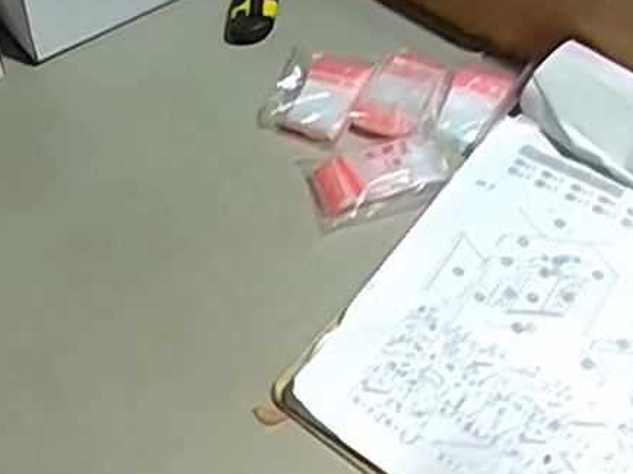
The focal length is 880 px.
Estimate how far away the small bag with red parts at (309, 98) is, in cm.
68.0
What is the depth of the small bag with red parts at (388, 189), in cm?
62.3
